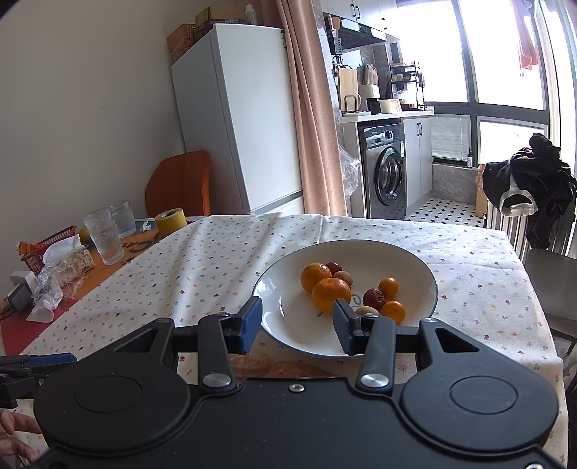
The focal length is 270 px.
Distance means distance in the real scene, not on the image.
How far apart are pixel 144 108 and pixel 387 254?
1.464m

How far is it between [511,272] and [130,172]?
5.157 feet

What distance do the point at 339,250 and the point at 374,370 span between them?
12.59 inches

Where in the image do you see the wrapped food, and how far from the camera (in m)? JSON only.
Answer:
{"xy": [252, 364], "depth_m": 0.235}

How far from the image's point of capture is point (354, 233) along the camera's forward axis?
48.6 centimetres

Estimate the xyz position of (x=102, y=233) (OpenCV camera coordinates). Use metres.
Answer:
(-0.449, -0.010, 0.509)

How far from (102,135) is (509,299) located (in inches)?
63.97

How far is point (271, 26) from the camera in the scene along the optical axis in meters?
1.062

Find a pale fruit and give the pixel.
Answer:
(367, 310)

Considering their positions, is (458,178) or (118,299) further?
(458,178)

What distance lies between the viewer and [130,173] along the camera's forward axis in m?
1.226

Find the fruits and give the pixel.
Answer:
(330, 294)

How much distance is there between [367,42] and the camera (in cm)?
183.2

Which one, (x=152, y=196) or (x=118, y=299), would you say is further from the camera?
(x=152, y=196)

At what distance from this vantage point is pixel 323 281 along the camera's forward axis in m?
0.298

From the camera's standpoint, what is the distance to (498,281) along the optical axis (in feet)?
0.935

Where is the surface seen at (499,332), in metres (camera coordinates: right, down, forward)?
(0.221, 0.102, 0.216)

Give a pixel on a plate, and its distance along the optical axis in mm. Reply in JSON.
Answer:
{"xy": [429, 285], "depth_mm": 267}

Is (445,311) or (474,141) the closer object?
(445,311)

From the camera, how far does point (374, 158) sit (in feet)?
5.602

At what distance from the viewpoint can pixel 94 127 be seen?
1015mm
